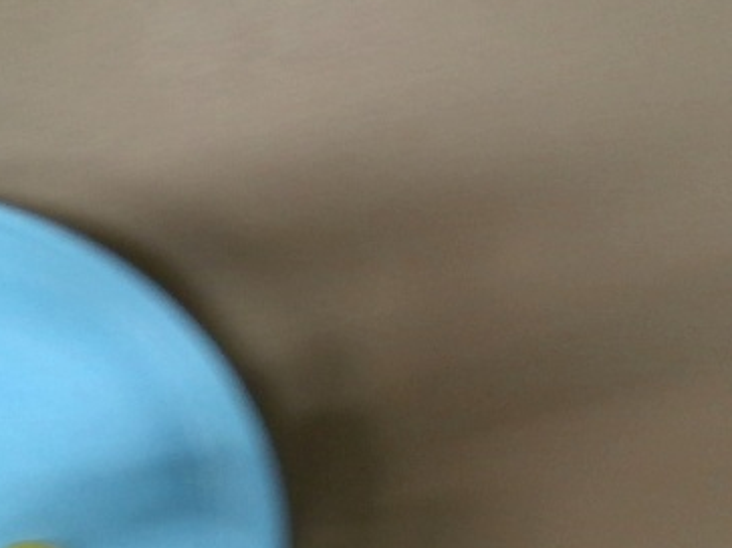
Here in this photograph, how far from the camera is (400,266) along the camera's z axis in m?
0.22

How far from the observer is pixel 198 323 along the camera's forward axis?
21.9 cm

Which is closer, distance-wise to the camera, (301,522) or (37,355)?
(37,355)

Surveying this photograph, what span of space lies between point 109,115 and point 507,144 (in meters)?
0.11

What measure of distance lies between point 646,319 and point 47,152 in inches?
6.90

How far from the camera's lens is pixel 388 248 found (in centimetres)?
22.2

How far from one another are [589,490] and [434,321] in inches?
2.88

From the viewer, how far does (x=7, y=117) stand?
20.4cm

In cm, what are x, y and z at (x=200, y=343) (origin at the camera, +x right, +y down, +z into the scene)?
(-4.2, 1.8, 19.6)

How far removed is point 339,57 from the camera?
0.693 feet

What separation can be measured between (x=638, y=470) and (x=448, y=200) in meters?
0.10

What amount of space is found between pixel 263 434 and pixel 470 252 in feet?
0.26

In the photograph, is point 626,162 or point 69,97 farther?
point 626,162

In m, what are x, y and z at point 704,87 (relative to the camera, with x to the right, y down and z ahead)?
(0.091, -0.050, 0.224)

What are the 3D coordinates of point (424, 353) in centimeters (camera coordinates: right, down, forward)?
(1.6, 2.3, 22.8)

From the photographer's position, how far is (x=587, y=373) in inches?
9.25

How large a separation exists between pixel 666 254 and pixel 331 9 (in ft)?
0.38

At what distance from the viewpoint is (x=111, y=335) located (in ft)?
0.68

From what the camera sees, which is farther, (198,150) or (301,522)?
(301,522)

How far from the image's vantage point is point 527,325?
23.0 centimetres

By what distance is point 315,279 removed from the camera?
22.1 cm
